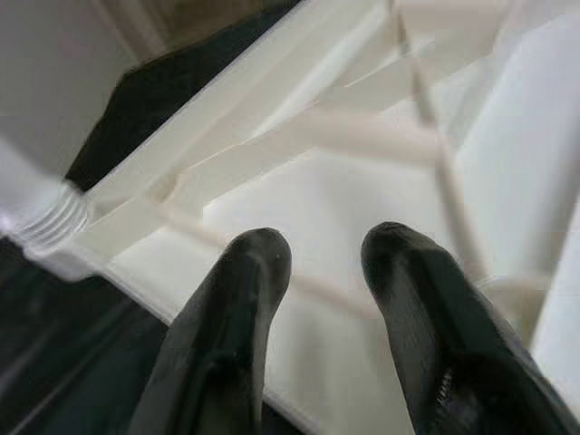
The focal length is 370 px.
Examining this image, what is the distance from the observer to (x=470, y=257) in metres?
0.152

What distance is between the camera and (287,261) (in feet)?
0.326

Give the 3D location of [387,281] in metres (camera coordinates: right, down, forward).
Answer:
(0.022, 0.015, 0.085)

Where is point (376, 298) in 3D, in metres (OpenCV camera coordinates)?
(0.022, 0.021, 0.094)

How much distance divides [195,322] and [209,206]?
166 mm

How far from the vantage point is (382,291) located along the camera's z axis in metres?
0.089

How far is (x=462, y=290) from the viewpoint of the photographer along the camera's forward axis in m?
0.066

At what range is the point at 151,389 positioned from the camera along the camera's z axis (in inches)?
2.38

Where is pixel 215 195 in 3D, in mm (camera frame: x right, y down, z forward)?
(-48, -13, 226)

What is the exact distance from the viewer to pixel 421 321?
6.6 cm

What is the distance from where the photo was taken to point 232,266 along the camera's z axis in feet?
0.248

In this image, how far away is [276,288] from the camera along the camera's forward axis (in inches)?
3.45

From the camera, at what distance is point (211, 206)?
224mm
